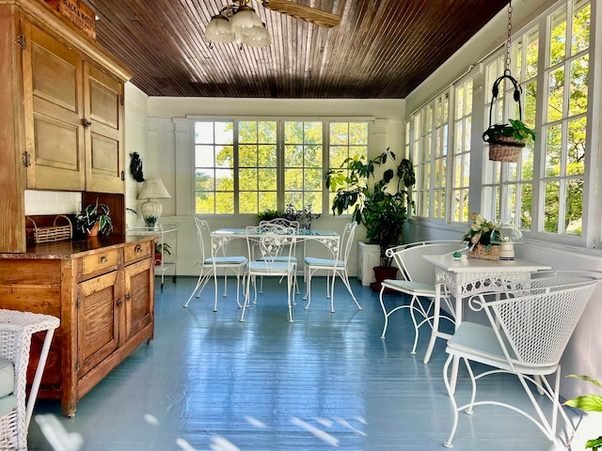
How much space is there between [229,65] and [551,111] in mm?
3501

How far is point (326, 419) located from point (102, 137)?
250 cm

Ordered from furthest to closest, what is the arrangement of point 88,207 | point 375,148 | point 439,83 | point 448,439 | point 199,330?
point 375,148, point 439,83, point 199,330, point 88,207, point 448,439

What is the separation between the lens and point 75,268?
2146 mm

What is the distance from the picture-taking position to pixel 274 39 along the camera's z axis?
13.2 ft

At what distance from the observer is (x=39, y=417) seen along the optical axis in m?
2.19

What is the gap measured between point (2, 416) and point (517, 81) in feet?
12.8

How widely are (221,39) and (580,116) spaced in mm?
2313

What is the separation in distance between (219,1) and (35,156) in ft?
6.43

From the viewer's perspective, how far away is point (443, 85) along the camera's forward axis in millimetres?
4699

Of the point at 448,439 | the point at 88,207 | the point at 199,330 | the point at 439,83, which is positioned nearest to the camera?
the point at 448,439

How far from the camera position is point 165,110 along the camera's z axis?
6.32m

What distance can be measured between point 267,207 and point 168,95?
92.2 inches

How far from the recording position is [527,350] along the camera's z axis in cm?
187

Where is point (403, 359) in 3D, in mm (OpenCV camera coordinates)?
(807, 1051, 3092)

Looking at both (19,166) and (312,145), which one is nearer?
(19,166)

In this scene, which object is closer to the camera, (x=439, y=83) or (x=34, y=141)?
(x=34, y=141)

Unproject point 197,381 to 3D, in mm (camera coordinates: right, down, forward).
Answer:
(-707, 1059, 2684)

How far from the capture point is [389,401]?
2.43 m

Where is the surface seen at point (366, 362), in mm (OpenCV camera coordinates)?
(502, 1052, 3031)

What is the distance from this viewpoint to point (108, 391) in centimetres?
252

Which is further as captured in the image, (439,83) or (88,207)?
(439,83)

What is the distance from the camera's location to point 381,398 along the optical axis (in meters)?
2.47
